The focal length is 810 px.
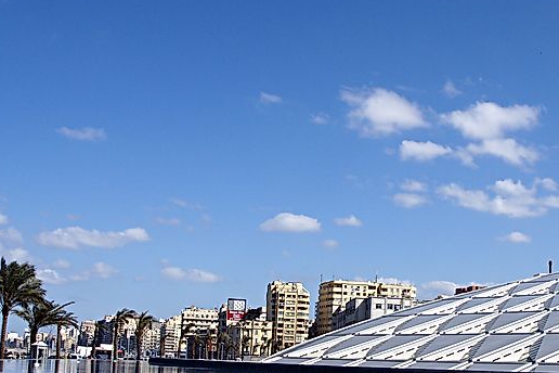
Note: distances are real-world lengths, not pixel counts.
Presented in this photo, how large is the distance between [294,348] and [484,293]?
35.4 ft

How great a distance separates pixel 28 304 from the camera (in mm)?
69101

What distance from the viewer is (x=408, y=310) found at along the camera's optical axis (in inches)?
1764

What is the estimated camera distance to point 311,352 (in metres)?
38.7

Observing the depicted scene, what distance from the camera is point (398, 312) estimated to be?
147 ft

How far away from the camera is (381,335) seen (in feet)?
126

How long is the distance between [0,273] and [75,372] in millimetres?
22607

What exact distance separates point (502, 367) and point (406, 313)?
15.0 meters

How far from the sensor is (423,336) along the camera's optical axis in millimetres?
35894

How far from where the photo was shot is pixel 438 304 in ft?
145

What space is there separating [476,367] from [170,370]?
26.7 meters

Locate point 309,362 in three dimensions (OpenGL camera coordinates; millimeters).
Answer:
(1343, -7896, -36118)

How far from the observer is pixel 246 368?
42.3 m

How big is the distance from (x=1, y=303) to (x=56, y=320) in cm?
2144

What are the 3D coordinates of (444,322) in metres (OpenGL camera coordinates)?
(7.87, -6.49, -37.89)

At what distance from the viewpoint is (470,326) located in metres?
35.5

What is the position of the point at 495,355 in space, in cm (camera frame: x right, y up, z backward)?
(822, -642, -2999)
